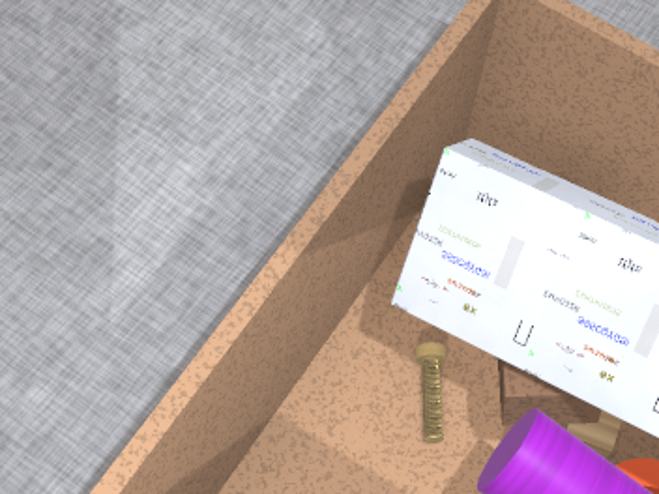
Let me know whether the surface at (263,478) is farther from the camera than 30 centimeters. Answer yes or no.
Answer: Yes
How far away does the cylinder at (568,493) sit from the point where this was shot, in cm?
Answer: 51.6
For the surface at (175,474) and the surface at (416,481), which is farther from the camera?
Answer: surface at (416,481)
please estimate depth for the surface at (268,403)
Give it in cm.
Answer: 65.9
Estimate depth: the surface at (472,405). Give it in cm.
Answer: 69.5
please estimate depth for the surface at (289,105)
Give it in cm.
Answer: 79.9
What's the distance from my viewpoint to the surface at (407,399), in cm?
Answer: 69.6
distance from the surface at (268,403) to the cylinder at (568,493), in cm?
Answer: 20.5
